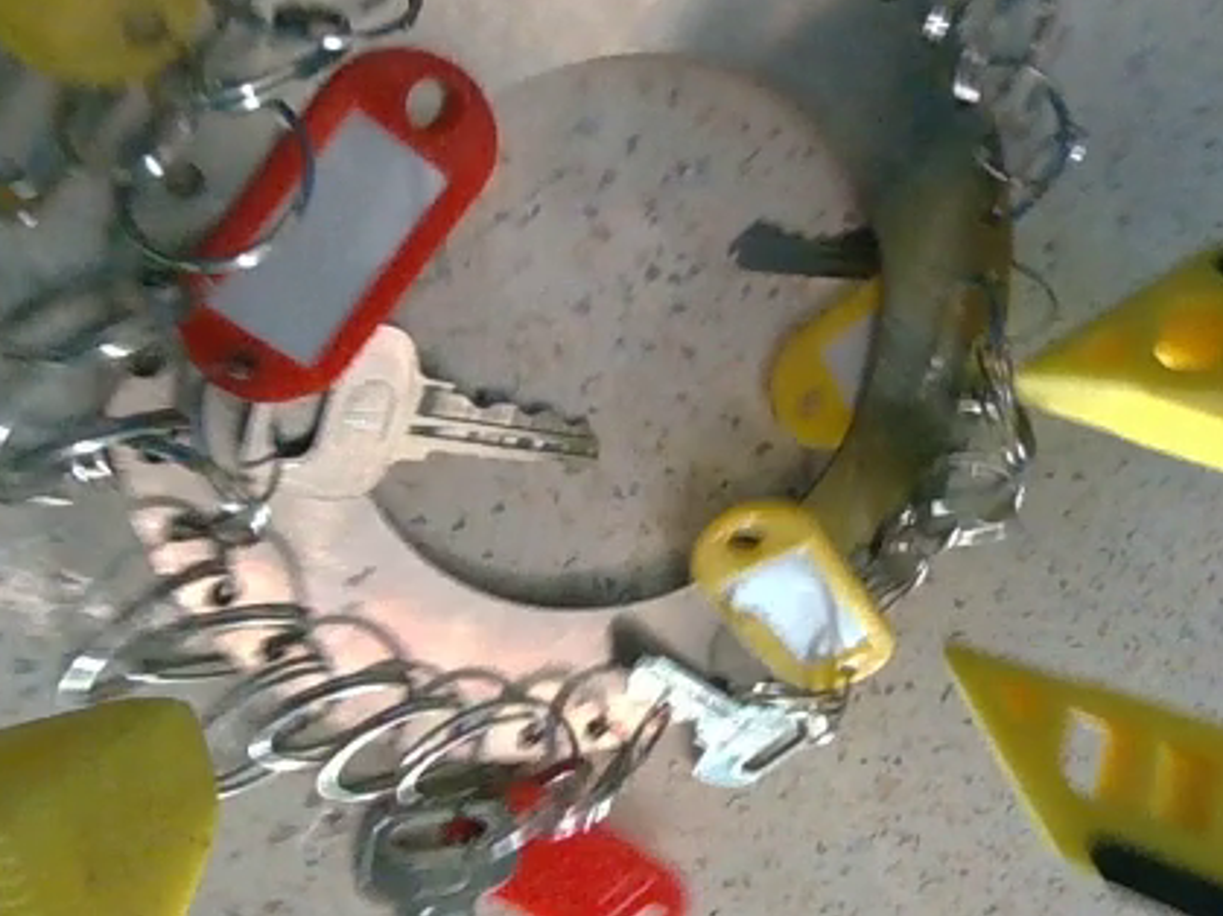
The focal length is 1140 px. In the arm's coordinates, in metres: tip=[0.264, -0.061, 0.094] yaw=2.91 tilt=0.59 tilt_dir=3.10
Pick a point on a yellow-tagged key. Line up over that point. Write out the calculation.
Yellow-tagged key: pixel (792, 599)
Where the gripper would land: (434, 404)
Offset right in the picture ≈ 0.054 m
Offset up in the picture ≈ -0.044 m
Picture right, in the arm's axes = (cos(yaw), sin(yaw)) = (cos(2.91), sin(2.91)) = (-0.973, 0.230)
Picture up, in the arm's axes = (-sin(yaw), cos(yaw)) = (-0.230, -0.973)
Move = offset right * picture right + offset up * picture up = 0.054 * (-0.973, 0.230) + (-0.044) * (-0.230, -0.973) = (-0.042, 0.055) m
Target = tip + move = (0.264, -0.061) + (-0.042, 0.055) = (0.222, -0.006) m
Distance to move = sqrt((-0.042)^2 + 0.055^2) = 0.069 m
Lined up already (within 0.02 m)? 0.069 >= 0.02, so no
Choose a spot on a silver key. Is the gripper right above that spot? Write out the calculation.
Silver key: pixel (430, 862)
Where the gripper would land: (434, 404)
Offset right in the picture ≈ -0.009 m
Offset up in the picture ≈ -0.079 m
Picture right, in the arm's axes = (cos(yaw), sin(yaw)) = (cos(2.91), sin(2.91)) = (-0.973, 0.230)
Picture up, in the arm's axes = (-sin(yaw), cos(yaw)) = (-0.230, -0.973)
Move = offset right * picture right + offset up * picture up = -0.009 * (-0.973, 0.230) + (-0.079) * (-0.230, -0.973) = (0.027, 0.075) m
Target = tip + move = (0.264, -0.061) + (0.027, 0.075) = (0.291, 0.014) m
Distance to move = sqrt(0.027^2 + 0.075^2) = 0.080 m
Lined up (within 0.02 m)? 0.080 >= 0.02, so no
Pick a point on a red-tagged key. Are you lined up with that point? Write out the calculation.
Red-tagged key: pixel (591, 885)
Where the gripper would land: (434, 404)
Offset right in the picture ≈ 0.016 m
Offset up in the picture ≈ -0.095 m
Picture right, in the arm's axes = (cos(yaw), sin(yaw)) = (cos(2.91), sin(2.91)) = (-0.973, 0.230)
Picture up, in the arm's axes = (-sin(yaw), cos(yaw)) = (-0.230, -0.973)
Move = offset right * picture right + offset up * picture up = 0.016 * (-0.973, 0.230) + (-0.095) * (-0.230, -0.973) = (0.006, 0.096) m
Target = tip + move = (0.264, -0.061) + (0.006, 0.096) = (0.270, 0.035) m
Distance to move = sqrt(0.006^2 + 0.096^2) = 0.096 m
Lined up (within 0.02 m)? 0.096 >= 0.02, so no
